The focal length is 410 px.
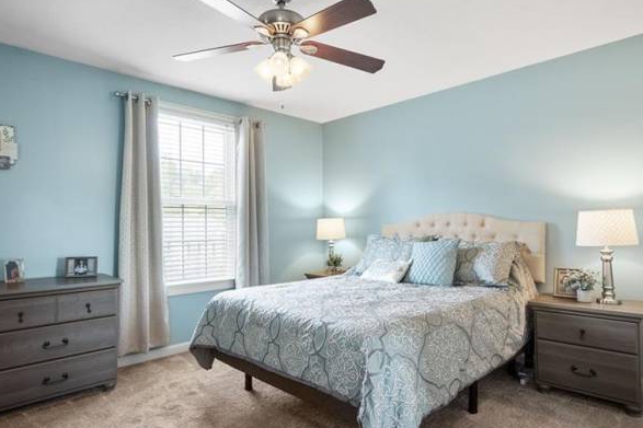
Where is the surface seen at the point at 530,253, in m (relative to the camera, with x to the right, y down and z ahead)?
(1.77, 0.33, 3.41)

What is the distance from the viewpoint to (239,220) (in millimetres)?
4348

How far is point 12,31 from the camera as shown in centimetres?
288

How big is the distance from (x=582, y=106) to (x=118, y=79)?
12.9 ft

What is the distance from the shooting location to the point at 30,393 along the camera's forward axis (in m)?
2.70

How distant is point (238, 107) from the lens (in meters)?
4.53

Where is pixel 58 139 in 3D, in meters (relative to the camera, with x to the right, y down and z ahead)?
(-2.13, -0.60, 3.34)

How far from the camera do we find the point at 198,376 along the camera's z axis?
11.0 ft

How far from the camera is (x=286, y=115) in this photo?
16.4 feet

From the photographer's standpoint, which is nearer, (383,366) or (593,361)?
(383,366)

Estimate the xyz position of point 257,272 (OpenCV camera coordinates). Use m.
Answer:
(-0.70, 0.64, 4.48)

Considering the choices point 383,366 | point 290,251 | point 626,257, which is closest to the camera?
point 383,366

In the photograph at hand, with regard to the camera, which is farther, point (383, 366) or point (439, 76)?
point (439, 76)

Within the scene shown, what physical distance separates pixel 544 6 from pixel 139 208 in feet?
11.3

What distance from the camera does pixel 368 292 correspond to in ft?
9.53

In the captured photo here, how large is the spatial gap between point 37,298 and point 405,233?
3.24m

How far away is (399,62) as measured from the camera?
3.43 meters

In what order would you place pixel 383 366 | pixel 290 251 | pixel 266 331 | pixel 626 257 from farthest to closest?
pixel 290 251
pixel 626 257
pixel 266 331
pixel 383 366

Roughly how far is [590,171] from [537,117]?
635 mm

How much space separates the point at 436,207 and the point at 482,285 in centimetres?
121

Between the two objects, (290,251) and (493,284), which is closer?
(493,284)

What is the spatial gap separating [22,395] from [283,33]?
284 centimetres

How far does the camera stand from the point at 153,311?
3.77 metres
